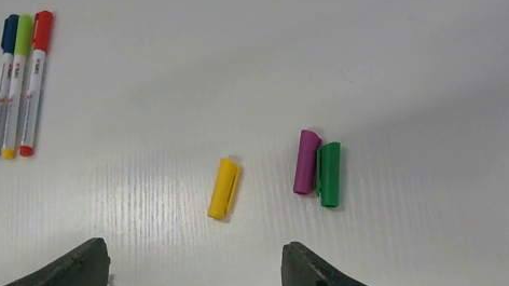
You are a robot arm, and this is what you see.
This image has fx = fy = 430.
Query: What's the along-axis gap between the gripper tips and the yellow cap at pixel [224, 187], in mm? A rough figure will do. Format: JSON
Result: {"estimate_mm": 109}
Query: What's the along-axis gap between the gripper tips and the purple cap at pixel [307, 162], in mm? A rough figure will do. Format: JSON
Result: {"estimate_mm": 110}
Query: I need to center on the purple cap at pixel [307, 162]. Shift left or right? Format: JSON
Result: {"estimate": "right"}
